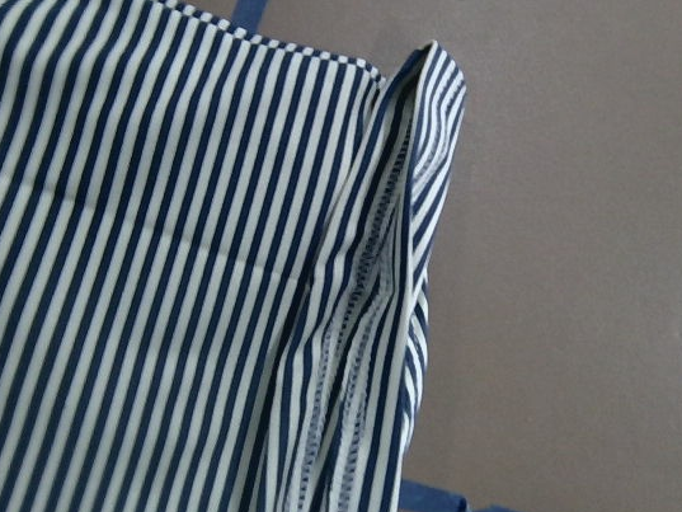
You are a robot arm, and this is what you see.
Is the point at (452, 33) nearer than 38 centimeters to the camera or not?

Yes.

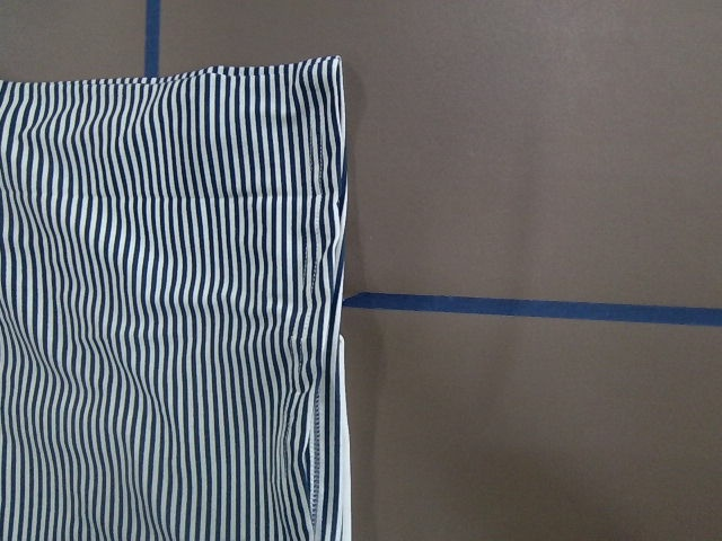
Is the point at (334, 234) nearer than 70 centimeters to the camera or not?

Yes.

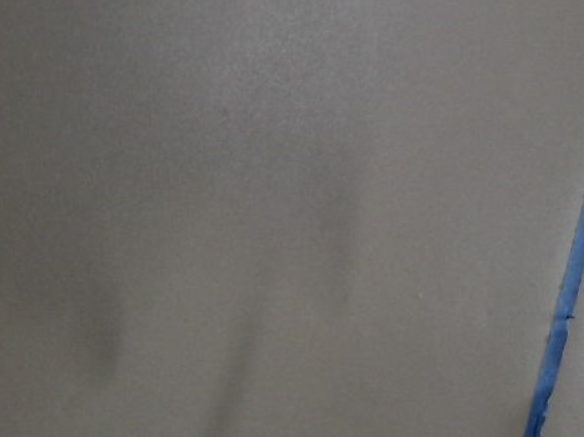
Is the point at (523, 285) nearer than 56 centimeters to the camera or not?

Yes.

